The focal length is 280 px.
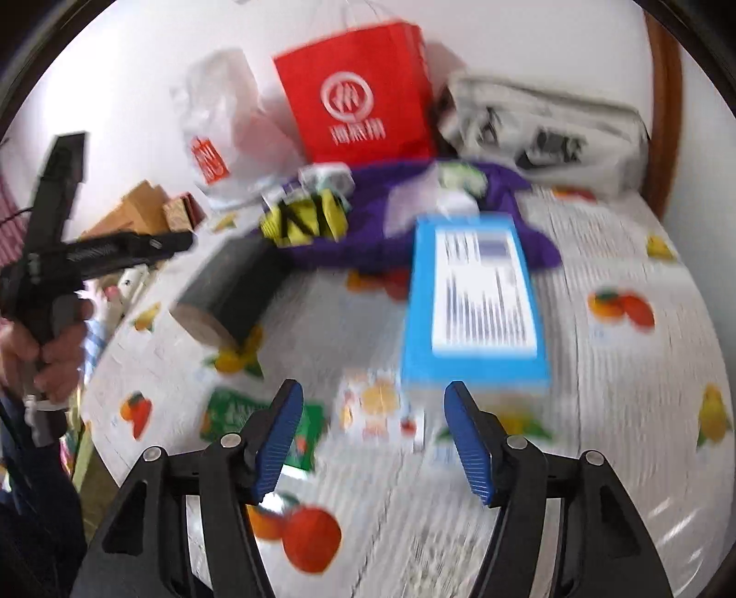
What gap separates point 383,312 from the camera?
261 mm

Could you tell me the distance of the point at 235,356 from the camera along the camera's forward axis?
0.863 ft

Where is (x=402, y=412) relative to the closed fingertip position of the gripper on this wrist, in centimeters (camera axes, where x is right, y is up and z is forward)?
(2.0, -3.5, 6.5)

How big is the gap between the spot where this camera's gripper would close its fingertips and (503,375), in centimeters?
7.0

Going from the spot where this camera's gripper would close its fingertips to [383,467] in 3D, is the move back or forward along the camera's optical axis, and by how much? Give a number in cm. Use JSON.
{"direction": "forward", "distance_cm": 4.2}

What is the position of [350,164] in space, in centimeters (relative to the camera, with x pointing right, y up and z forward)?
(-4.2, 26.3, 45.6)

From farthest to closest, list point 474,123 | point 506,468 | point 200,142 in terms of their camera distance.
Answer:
point 200,142
point 474,123
point 506,468

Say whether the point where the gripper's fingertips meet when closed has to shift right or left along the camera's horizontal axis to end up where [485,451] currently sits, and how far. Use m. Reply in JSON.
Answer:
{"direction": "right", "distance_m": 0.031}

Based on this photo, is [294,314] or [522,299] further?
[294,314]

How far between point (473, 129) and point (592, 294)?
0.986 feet

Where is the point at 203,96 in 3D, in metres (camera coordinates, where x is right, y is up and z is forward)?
(-0.294, 0.374, 0.315)

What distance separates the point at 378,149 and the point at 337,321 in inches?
12.61

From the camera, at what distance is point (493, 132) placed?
32.9 cm

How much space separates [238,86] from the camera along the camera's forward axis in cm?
32.6

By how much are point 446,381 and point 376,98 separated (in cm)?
41.8

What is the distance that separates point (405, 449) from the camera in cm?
17.6

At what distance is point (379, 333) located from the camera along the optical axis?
24.6cm

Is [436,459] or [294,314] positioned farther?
[294,314]

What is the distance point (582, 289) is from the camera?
22.5 centimetres

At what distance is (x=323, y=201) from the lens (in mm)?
330

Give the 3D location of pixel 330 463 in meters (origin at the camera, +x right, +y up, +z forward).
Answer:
(-0.031, -0.107, 0.180)

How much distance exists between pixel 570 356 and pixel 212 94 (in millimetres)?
610

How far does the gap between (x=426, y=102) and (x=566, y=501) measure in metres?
0.497

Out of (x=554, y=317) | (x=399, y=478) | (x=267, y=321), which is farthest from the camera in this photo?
(x=267, y=321)

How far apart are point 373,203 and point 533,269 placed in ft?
0.793

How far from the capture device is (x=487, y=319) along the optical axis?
0.163 meters

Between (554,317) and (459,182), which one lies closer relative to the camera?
(554,317)
